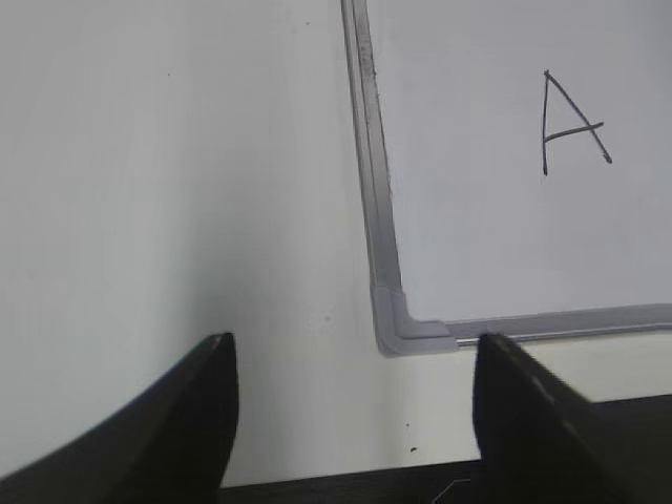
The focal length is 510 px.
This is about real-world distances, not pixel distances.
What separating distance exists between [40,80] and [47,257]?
147 mm

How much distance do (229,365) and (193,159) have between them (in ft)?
0.95

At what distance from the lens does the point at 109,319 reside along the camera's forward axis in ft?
1.12

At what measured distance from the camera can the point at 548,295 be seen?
335mm

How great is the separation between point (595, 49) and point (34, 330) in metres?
0.44

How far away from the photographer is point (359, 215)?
1.181ft

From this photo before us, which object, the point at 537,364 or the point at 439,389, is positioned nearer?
the point at 537,364

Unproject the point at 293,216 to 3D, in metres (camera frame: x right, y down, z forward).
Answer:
(-0.030, -0.013, 0.361)

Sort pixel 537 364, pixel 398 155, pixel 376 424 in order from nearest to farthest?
pixel 537 364 < pixel 376 424 < pixel 398 155

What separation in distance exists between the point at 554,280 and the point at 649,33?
0.704 ft

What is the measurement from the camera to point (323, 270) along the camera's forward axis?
0.35 m

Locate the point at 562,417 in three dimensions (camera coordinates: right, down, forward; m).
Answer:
(0.035, 0.028, 0.081)

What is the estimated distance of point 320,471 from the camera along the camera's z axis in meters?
0.31

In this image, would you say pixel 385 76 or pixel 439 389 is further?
pixel 385 76

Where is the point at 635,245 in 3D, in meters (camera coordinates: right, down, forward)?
(0.198, 0.007, 0.344)

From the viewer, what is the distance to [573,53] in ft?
1.28

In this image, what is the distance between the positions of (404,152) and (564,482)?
312 mm

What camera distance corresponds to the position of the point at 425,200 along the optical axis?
14.14 inches

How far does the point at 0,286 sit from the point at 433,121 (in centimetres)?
32.1

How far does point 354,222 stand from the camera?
0.36m

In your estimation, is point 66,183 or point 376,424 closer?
point 376,424

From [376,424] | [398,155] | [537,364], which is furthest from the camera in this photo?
[398,155]

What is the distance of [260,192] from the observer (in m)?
0.37
